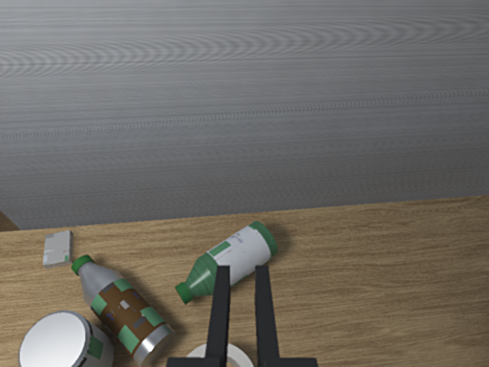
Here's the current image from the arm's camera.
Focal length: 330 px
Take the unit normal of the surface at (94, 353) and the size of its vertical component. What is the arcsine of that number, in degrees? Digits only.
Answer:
0
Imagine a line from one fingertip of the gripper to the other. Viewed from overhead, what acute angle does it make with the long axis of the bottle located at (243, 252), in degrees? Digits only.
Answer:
37
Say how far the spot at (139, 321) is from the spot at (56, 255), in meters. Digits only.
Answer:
0.20
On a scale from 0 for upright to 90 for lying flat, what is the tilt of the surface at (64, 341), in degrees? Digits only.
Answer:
90
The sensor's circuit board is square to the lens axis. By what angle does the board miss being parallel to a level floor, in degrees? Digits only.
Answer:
37
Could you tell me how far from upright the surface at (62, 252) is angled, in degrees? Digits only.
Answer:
90
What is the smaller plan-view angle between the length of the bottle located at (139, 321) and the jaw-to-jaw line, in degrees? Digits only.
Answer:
41
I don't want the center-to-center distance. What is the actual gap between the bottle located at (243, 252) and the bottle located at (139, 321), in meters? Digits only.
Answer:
0.03
